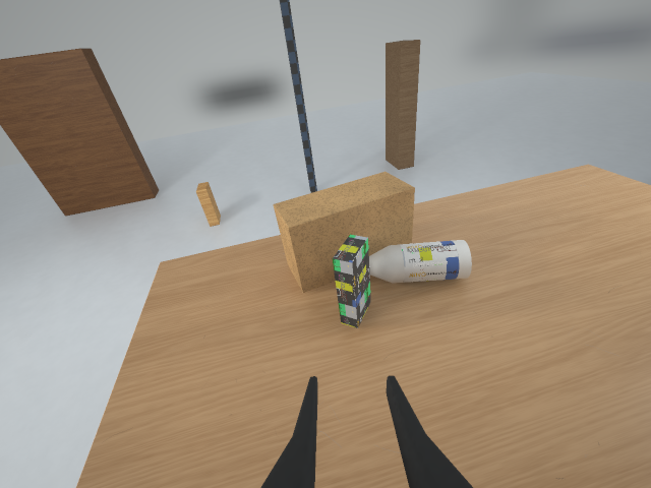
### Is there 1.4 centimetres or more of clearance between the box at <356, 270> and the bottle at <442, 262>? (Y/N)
Y

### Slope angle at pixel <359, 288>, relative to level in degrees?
approximately 90 degrees

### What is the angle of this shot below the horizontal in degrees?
approximately 35 degrees

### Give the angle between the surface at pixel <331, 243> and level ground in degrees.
approximately 90 degrees

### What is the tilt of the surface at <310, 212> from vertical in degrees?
approximately 90 degrees

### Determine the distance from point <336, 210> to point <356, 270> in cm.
approximately 9.3 centimetres

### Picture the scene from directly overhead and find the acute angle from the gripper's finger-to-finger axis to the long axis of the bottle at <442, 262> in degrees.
approximately 2 degrees

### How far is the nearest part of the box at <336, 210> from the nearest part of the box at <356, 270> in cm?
approximately 4.3 centimetres

